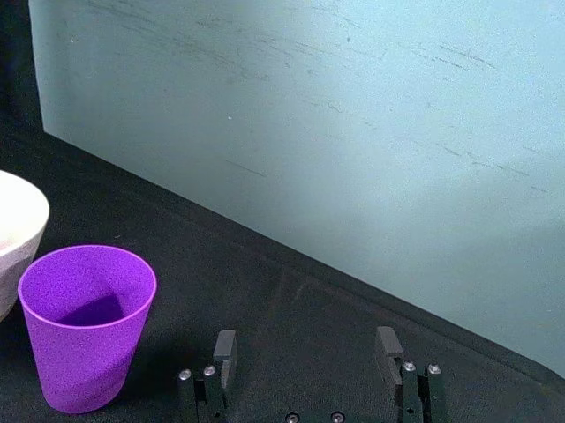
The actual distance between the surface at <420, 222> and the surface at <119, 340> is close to 61 cm.
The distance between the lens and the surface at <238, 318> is 31 cm.
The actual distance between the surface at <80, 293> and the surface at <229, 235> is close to 21 cm.
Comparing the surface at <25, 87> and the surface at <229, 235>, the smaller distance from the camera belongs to the surface at <229, 235>.
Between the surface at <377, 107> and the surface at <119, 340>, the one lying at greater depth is the surface at <377, 107>.
